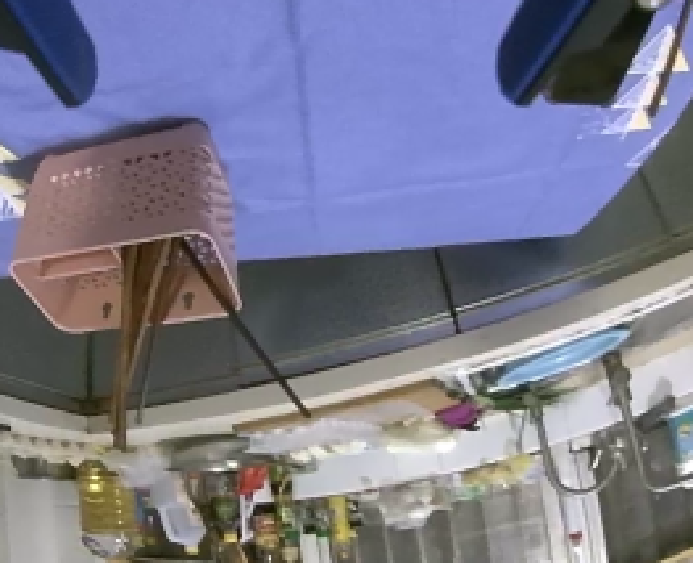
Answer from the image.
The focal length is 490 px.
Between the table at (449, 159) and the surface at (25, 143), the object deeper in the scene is the table at (449, 159).
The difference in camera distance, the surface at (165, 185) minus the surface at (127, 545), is -0.677 m.
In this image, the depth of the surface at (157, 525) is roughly 1.113 m.
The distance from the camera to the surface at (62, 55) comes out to 0.080 m.
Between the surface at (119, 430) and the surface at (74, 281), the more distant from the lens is the surface at (74, 281).
